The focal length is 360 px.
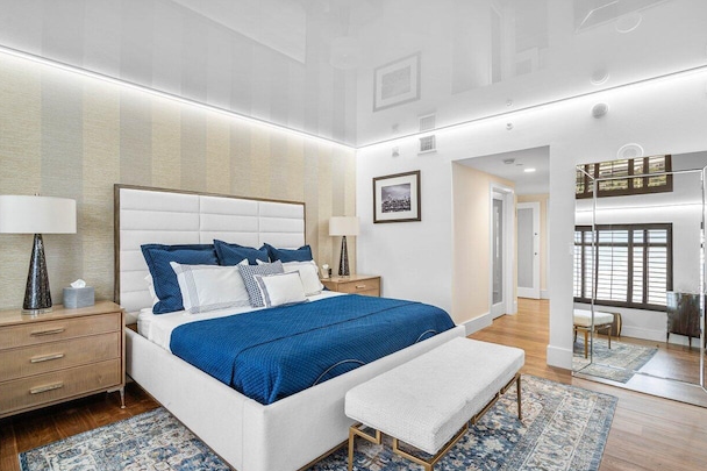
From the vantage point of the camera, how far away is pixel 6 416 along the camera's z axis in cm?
219

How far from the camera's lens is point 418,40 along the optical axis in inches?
93.8

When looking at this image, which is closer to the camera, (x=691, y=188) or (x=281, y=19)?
(x=281, y=19)

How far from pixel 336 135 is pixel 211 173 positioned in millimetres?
1705

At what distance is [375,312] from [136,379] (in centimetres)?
187

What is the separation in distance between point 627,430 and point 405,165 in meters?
3.43

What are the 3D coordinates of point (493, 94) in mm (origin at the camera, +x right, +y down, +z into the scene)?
(1287, -1293, 3298)

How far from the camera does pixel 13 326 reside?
7.10ft

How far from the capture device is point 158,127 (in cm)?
329

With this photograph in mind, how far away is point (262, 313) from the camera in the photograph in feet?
8.76

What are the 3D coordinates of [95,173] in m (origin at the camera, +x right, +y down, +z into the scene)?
(-2.14, -0.51, 2.92)

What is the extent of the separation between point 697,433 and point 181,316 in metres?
3.56

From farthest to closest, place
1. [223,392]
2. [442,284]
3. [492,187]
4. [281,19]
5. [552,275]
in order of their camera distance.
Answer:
1. [492,187]
2. [442,284]
3. [552,275]
4. [281,19]
5. [223,392]

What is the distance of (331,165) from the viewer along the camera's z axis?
4.93 meters

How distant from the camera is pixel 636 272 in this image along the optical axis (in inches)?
124

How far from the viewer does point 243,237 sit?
3816mm

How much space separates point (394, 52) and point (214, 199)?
2216mm

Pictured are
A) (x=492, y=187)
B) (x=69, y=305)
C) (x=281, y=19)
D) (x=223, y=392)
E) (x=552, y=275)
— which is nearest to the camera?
(x=223, y=392)

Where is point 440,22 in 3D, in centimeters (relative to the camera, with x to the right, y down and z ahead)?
(53, -130, 219)

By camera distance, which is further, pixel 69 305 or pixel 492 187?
pixel 492 187

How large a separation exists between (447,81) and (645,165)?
1.84 meters

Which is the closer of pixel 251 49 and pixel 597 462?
pixel 597 462

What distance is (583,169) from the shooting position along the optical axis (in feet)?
11.0
